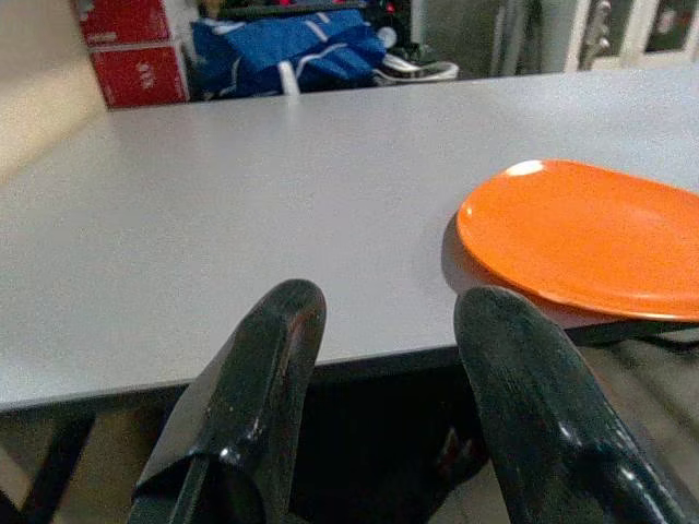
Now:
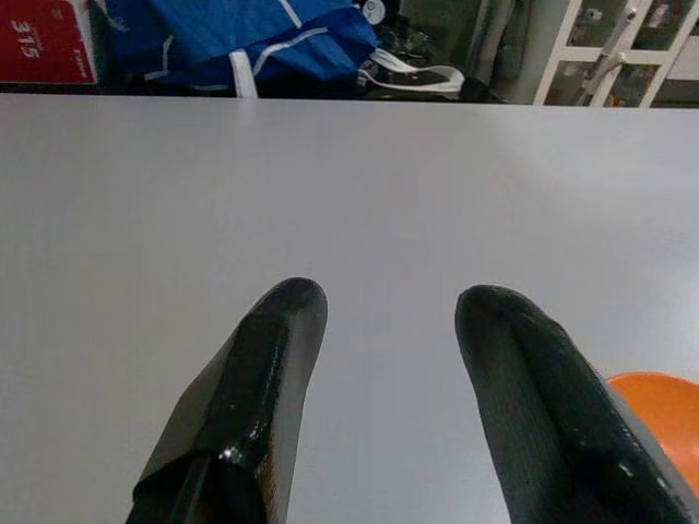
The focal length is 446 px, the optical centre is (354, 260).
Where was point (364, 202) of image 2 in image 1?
[372, 127]
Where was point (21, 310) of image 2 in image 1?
[163, 177]
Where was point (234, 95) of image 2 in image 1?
[281, 94]
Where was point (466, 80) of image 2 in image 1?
[460, 70]
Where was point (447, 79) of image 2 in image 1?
[445, 70]
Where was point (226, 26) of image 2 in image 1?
[274, 45]
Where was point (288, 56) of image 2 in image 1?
[320, 63]
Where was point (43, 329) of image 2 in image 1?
[176, 181]
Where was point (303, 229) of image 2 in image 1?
[329, 140]
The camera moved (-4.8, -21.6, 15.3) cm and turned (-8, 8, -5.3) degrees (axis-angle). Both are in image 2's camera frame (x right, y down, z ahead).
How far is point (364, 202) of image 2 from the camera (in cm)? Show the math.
Match in image 1: (372, 127)
Lens distortion: small
With the camera's turn undone = (372, 127) rotated by (8, -8, 5.3) degrees = (325, 55)
Shift in y = 55 - 202 = -147 px
Pixels from centre = 55 - 260 = -205 px
Depth = (focal length * move down - pixels from centre * move ahead) / shift = (446 * (-21.6) - (-205) * 15.3) / (-147) = (-9633.6 - (-3136.5)) / (-147) = -6497.1 / (-147) = 44.2 cm
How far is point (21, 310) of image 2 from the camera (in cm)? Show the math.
Match in image 1: (163, 177)
Lens distortion: small
With the camera's turn undone = (163, 177) rotated by (8, -8, 5.3) degrees = (87, 79)
Shift in y = 79 - 310 = -231 px
Pixels from centre = 79 - 260 = -181 px
Depth = (focal length * move down - pixels from centre * move ahead) / shift = (446 * (-21.6) - (-181) * 15.3) / (-231) = (-9633.6 - (-2769.3)) / (-231) = -6864.3 / (-231) = 29.7 cm
